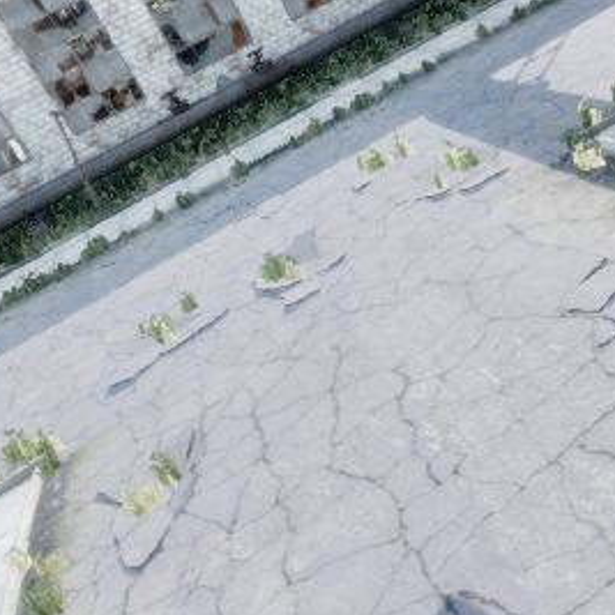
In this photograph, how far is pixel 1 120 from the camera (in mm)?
41617

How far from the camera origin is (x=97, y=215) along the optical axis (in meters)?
21.9

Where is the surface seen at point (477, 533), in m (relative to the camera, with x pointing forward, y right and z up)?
(6.22, 1.40, -1.76)

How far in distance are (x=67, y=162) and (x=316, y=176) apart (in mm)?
14644

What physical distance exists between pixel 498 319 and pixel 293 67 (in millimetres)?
16947

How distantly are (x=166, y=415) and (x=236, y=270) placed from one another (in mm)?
3793

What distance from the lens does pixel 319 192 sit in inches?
585

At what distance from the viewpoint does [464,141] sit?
43.6 feet

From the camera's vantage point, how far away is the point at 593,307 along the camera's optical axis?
760 centimetres

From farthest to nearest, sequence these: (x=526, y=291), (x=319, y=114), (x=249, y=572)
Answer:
(x=319, y=114)
(x=526, y=291)
(x=249, y=572)

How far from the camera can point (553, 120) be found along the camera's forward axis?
12.1 meters

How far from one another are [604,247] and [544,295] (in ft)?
3.25

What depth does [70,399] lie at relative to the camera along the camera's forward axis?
12387mm

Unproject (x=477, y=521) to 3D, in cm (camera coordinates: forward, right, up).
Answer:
(630, 142, -169)

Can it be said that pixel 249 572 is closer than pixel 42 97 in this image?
Yes

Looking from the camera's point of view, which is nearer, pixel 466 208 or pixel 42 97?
pixel 466 208

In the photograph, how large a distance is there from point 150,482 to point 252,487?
1.19 meters

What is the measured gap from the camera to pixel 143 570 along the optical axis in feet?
26.4

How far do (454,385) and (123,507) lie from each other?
404 centimetres

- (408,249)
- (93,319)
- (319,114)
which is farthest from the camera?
(319,114)

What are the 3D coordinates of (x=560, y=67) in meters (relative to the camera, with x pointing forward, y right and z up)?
(14.06, 5.18, 4.89)

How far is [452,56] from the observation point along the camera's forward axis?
1880 centimetres
